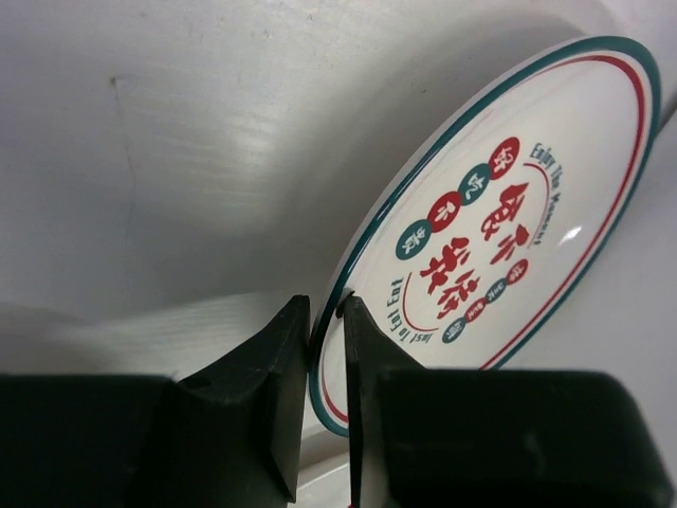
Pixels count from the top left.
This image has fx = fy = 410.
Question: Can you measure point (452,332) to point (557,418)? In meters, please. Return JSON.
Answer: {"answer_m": 0.201}

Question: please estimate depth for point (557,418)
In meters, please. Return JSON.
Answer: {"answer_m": 0.032}

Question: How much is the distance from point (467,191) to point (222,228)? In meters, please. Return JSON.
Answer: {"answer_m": 0.092}

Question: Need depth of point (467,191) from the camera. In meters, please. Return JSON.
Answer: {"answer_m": 0.158}

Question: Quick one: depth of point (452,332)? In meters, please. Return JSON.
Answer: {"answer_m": 0.226}

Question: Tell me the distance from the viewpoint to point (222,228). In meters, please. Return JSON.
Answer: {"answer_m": 0.121}

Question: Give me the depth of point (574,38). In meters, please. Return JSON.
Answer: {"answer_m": 0.133}

